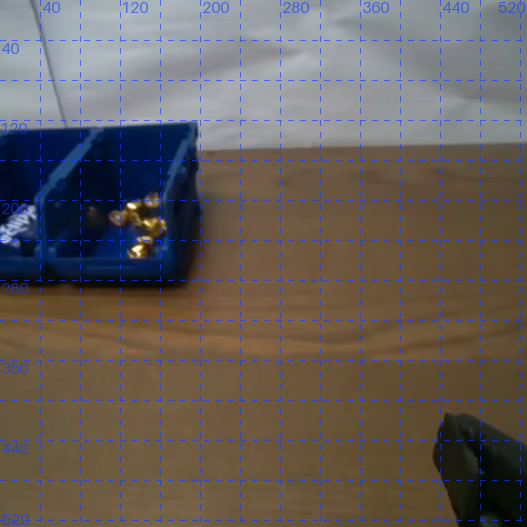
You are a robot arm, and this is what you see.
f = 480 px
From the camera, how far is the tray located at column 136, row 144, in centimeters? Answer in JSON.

{"estimate_cm": 46.2}

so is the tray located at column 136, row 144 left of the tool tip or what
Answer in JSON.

{"estimate": true}

